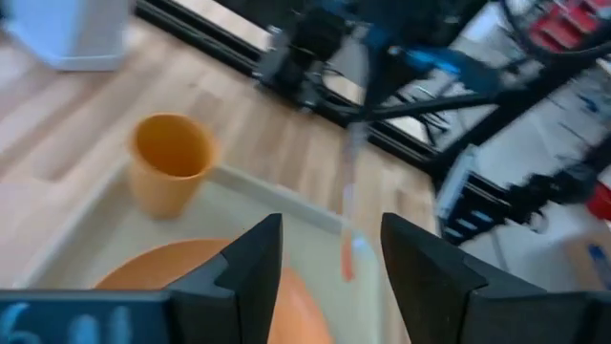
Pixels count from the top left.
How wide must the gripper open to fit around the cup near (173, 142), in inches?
That'd be about 2.9 inches.
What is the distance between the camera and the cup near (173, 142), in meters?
Looks like 0.326 meters.
